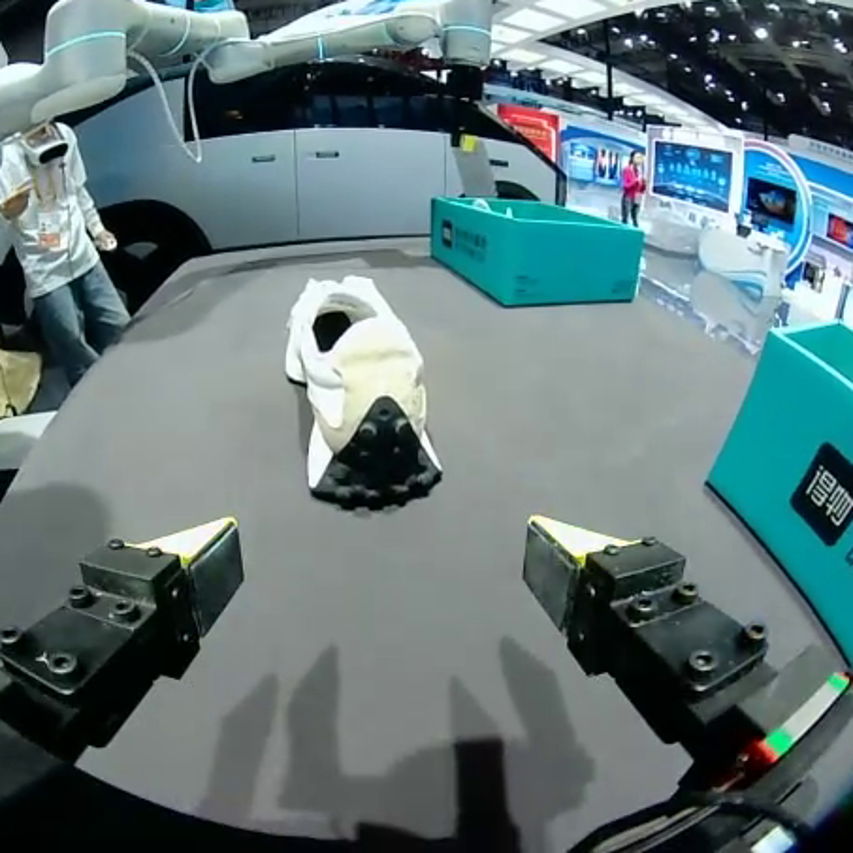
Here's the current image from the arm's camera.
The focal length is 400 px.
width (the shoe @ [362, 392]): 76 millimeters
